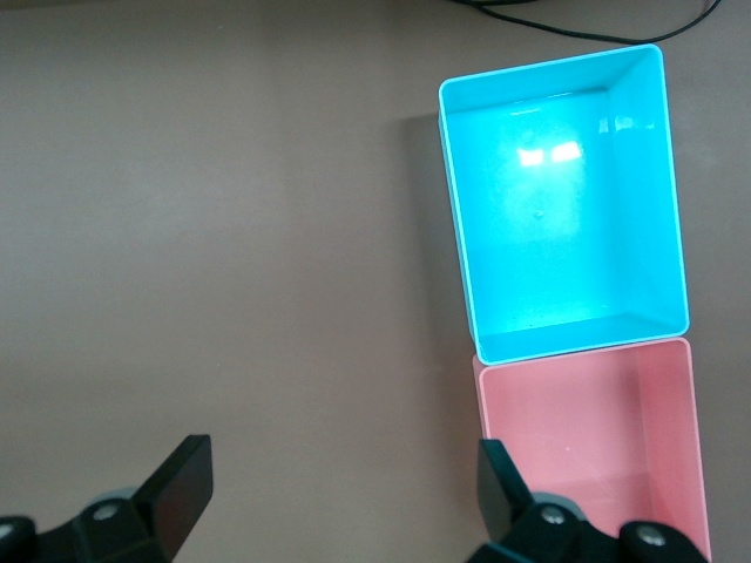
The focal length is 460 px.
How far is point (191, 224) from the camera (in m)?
0.612
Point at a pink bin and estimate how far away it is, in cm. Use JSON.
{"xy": [599, 428], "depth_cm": 62.0}
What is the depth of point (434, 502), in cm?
63.5
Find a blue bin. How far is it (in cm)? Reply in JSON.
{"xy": [559, 153], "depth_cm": 59.4}
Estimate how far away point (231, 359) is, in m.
0.625
